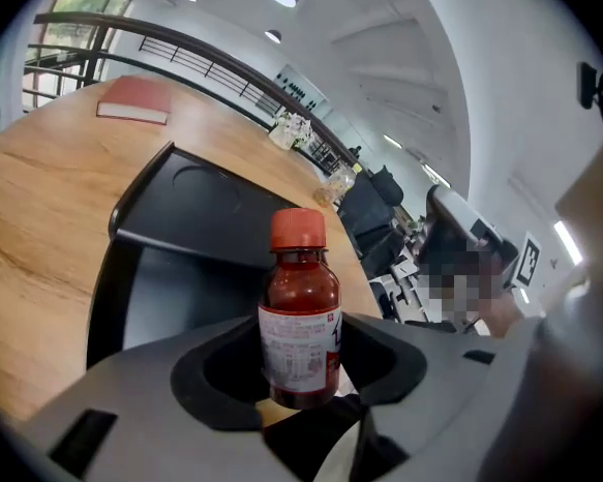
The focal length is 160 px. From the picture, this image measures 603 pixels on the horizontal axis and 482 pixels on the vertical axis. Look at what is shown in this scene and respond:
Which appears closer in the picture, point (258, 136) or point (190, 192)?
point (190, 192)

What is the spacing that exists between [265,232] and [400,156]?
6.351 m

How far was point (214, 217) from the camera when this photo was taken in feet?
0.494

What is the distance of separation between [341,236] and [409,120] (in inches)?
211.43

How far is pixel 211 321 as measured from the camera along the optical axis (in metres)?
0.140

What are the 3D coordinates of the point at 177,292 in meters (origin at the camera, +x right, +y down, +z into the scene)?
(-0.124, 0.053, 0.128)

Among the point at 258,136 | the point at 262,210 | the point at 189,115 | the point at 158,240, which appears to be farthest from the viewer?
the point at 258,136

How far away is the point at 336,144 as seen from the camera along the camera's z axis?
99.9 cm

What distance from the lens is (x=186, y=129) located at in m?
0.282

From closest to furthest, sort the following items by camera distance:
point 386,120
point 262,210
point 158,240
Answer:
point 158,240, point 262,210, point 386,120

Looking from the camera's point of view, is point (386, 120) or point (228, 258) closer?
point (228, 258)

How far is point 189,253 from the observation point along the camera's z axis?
117mm

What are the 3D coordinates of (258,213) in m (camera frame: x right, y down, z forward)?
(-0.058, -0.036, 0.201)

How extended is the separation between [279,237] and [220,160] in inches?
13.91

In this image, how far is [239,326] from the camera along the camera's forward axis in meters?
0.074

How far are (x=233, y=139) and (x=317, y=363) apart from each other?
56.5cm

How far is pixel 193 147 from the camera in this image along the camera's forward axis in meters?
0.273

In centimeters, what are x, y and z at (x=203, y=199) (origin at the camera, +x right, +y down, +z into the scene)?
(-10.8, -4.6, 15.0)

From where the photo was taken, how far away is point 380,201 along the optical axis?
1073 mm

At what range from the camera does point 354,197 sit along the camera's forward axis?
1004 mm

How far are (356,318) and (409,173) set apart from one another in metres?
6.311

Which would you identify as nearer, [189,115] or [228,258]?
[228,258]

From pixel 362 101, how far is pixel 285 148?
625.7 cm
